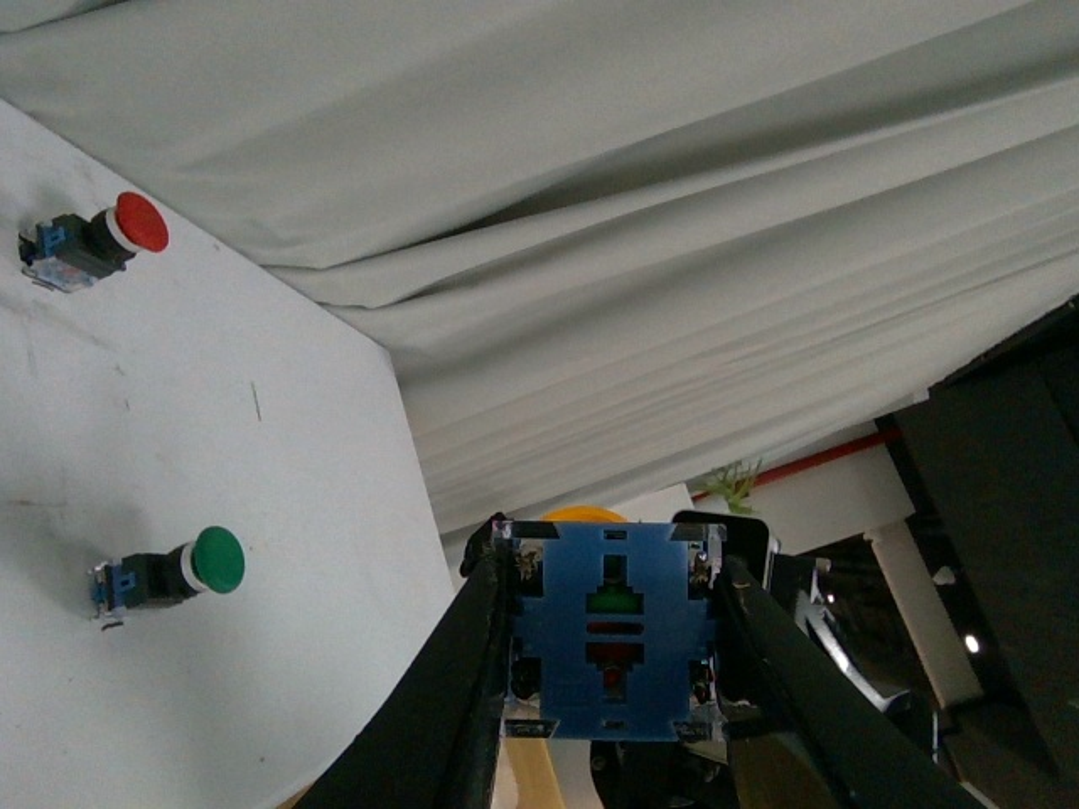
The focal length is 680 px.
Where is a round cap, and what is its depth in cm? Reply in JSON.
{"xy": [220, 555], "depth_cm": 37.5}
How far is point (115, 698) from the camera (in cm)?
36.4
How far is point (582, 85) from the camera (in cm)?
53.5
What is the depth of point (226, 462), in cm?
53.8
